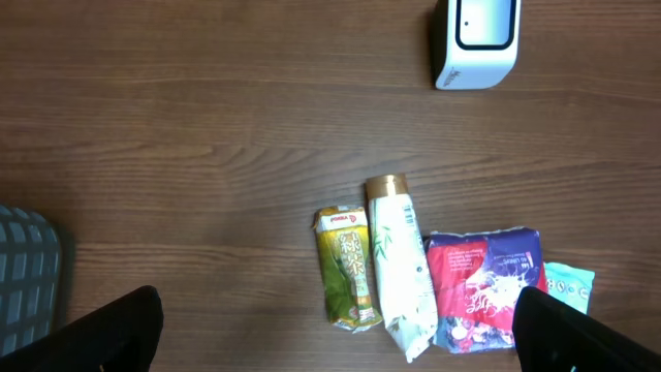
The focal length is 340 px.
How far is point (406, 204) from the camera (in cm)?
38.1
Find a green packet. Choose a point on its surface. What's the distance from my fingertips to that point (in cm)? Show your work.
Where the fingertips would meet: pixel (328, 305), depth ≈ 9.5 cm
Green packet: pixel (341, 223), depth ≈ 37.2 cm
Ahead = object depth - fingertip depth = 37.2 - 9.5 = 27.7 cm
Right of the fingertips ≈ 1.1 cm
Down from the fingertips ≈ 0.7 cm
Total distance = √(ahead² + right² + down²) = √(27.7² + 1.1² + 0.7²) = 27.7 cm
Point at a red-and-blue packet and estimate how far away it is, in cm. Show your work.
Location: (485, 264)
Edge pixels: (483, 233), (492, 348)
Span in the image = √((492 - 483)² + (348 - 233)²) = 115 px
Real span ≈ 12.2 cm
Distance from the camera = focal length · real span / span in the image = 340 · 12.2 / 115 = 36.1 cm
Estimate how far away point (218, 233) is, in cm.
40.4
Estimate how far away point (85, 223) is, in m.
0.394
